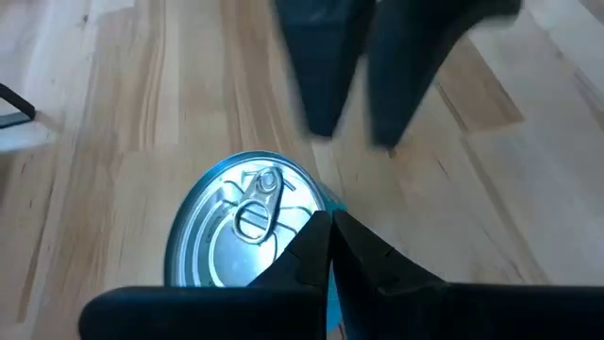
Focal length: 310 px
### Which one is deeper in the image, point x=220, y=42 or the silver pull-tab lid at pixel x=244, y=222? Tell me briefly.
Point x=220, y=42.

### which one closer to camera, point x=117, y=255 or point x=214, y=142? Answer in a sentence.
Point x=117, y=255 is closer to the camera.

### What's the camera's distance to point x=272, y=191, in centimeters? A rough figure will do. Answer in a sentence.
The depth is 13 cm.

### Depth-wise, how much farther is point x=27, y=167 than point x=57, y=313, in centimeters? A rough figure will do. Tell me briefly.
Approximately 5 cm.

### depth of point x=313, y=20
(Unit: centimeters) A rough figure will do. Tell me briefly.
Somewhere near 9 cm.

